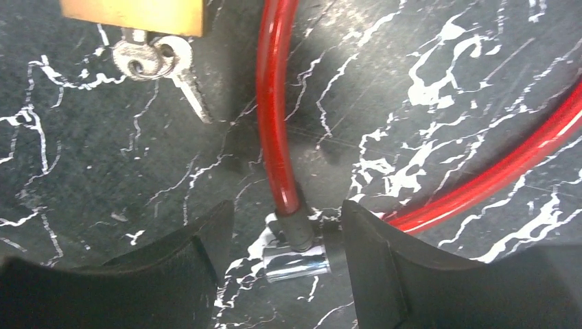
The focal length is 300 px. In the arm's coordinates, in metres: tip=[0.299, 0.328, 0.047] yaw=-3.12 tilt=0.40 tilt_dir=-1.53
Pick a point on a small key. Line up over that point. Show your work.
Small key: pixel (174, 48)
Spot straight below the gripper: (276, 189)
Error right in the picture: about -0.046 m
Error up in the picture: about 0.070 m
Picture right, in the arm's axes = (cos(yaw), sin(yaw)) = (cos(-3.12), sin(-3.12)) = (-1.000, -0.022)
Picture up, in the arm's axes = (-sin(yaw), cos(yaw)) = (0.022, -1.000)
Move = error right * picture right + error up * picture up = -0.046 * (-1.000, -0.022) + 0.070 * (0.022, -1.000) = (0.048, -0.069) m
Goal = tip + move = (0.299, 0.328) + (0.048, -0.069) = (0.347, 0.259) m
Length of the move = sqrt(0.048^2 + (-0.069)^2) = 0.084 m
Lined up before moving (within 0.02 m)? 0.084 >= 0.02, so no
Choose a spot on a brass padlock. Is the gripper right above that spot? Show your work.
Brass padlock: pixel (164, 16)
Spot straight below the gripper: (276, 189)
Error right in the picture: about -0.043 m
Error up in the picture: about 0.084 m
Picture right, in the arm's axes = (cos(yaw), sin(yaw)) = (cos(-3.12), sin(-3.12)) = (-1.000, -0.022)
Picture up, in the arm's axes = (-sin(yaw), cos(yaw)) = (0.022, -1.000)
Move = error right * picture right + error up * picture up = -0.043 * (-1.000, -0.022) + 0.084 * (0.022, -1.000) = (0.045, -0.083) m
Goal = tip + move = (0.299, 0.328) + (0.045, -0.083) = (0.344, 0.245) m
Length of the move = sqrt(0.045^2 + (-0.083)^2) = 0.094 m
Lined up (within 0.02 m)? 0.094 >= 0.02, so no
